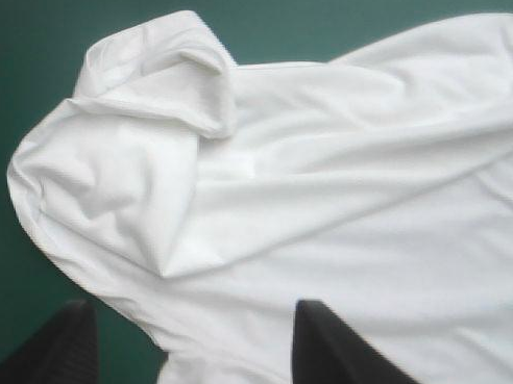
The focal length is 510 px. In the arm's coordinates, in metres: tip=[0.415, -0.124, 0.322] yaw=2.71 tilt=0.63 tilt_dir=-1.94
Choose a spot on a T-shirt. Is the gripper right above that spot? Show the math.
T-shirt: at (301, 185)
Going straight down, the gripper lands at: (215, 340)
Error right in the image: about 0.067 m
Error up in the image: about 0.107 m
Image right, in the arm's axes = (cos(yaw), sin(yaw)) = (cos(2.71), sin(2.71)) = (-0.908, 0.418)
Image up, in the arm's axes = (-sin(yaw), cos(yaw)) = (-0.418, -0.908)
Move = error right * image right + error up * image up = 0.067 * (-0.908, 0.418) + 0.107 * (-0.418, -0.908) = (-0.106, -0.069) m
Goal = tip + move = (0.415, -0.124) + (-0.106, -0.069) = (0.309, -0.193) m
Distance to move = sqrt((-0.106)^2 + (-0.069)^2) = 0.126 m
Lined up (within 0.02 m)? 0.126 >= 0.02, so no
